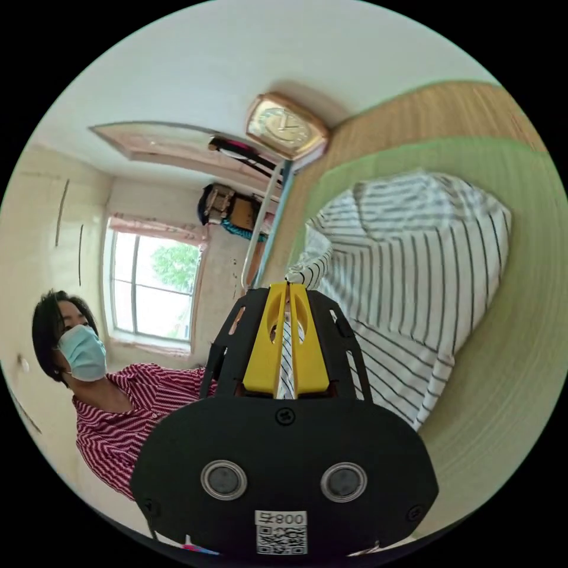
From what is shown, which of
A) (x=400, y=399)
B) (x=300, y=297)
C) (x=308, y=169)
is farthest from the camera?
(x=308, y=169)

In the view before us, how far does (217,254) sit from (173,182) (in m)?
1.348

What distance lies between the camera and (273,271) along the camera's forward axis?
0.772 metres

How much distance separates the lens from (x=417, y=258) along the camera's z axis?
0.724 feet

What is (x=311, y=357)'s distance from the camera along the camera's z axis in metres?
0.069

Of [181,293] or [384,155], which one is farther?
[181,293]

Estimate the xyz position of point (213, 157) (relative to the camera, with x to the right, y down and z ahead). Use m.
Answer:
(-0.627, -1.105, 1.083)

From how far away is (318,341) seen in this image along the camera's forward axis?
0.075 meters

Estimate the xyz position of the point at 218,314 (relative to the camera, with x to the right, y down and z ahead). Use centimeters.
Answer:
(-127.7, 52.8, 291.6)

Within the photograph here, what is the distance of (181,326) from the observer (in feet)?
9.461

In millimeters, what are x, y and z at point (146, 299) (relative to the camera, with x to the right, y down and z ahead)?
(-2684, 256, 2480)

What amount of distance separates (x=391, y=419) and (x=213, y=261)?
9.385 ft

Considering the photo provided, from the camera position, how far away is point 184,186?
1930mm

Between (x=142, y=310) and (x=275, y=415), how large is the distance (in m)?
3.770

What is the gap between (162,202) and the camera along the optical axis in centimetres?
191.0

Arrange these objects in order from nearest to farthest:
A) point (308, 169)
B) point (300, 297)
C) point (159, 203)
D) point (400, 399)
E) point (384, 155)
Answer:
point (300, 297)
point (400, 399)
point (384, 155)
point (308, 169)
point (159, 203)

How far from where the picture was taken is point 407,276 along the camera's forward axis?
0.233 meters

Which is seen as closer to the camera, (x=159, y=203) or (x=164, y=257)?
(x=159, y=203)

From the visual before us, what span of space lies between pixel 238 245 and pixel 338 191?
2427 millimetres

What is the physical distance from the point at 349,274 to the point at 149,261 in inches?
128.14

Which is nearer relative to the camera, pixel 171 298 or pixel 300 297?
pixel 300 297

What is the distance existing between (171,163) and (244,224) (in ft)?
3.796

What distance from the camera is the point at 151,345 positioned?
2.497 meters
